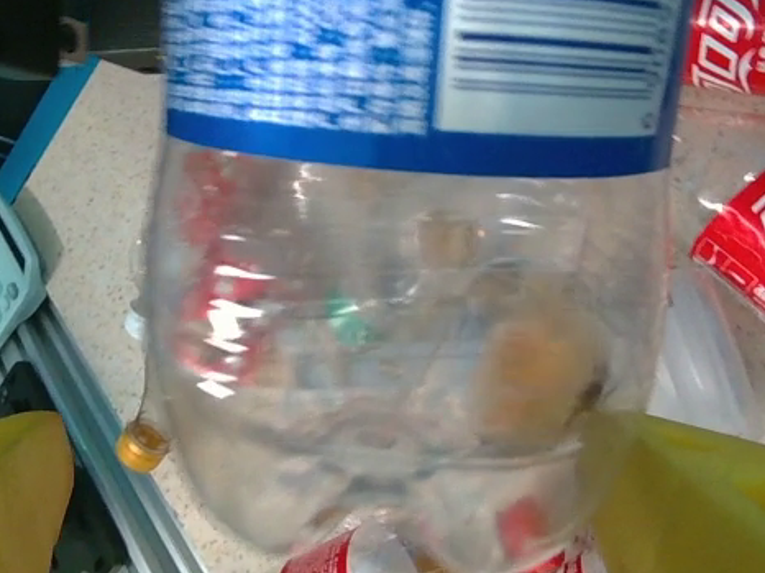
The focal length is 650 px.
In this image, the depth of the blue-capped bottle is roughly five centimetres.
To aim the arm at the blue-capped bottle, jog it one centimetre to the right and six centimetres up.
